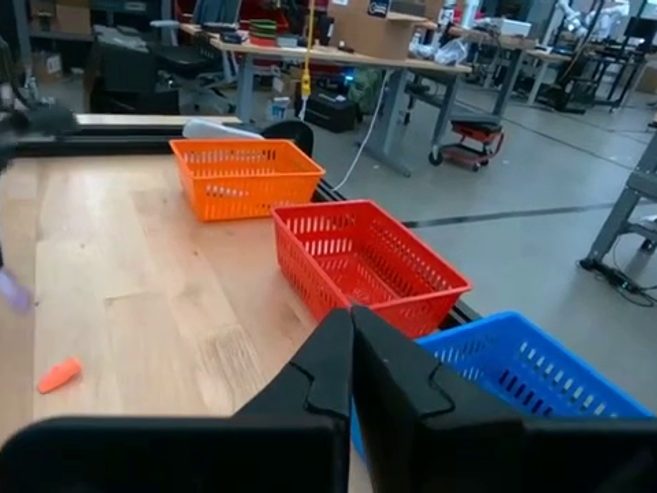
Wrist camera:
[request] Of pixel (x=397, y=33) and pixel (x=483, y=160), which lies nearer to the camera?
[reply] Pixel (x=397, y=33).
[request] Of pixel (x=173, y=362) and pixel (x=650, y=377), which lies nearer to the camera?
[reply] Pixel (x=173, y=362).
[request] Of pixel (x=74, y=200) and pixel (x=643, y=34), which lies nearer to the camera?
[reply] Pixel (x=74, y=200).
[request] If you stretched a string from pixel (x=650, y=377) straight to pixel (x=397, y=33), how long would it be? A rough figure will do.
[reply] 212 cm.
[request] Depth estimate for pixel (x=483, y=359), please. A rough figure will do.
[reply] 32 cm.
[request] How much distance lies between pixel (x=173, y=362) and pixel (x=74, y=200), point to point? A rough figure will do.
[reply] 26 cm.
